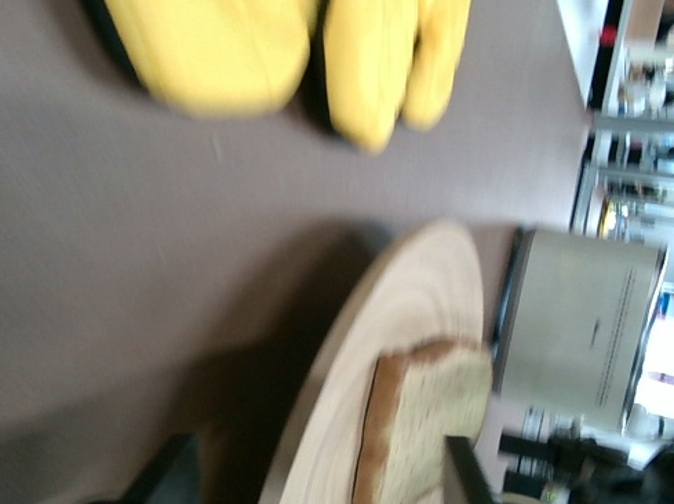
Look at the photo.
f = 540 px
Query: How far must I push the gripper forward so the fingertips line up with the bread?
Result: 11.2 cm
Query: For the next grasp on the bread, shift left or shift right?
Result: Right
Query: Quick check: fingertips to the mitts, along the approach axis, how far?
Result: 2.0 cm
Query: In the image from the wrist camera, what shift lines the gripper up on the mitts?
Result: Left 1.3 cm and up 14.3 cm
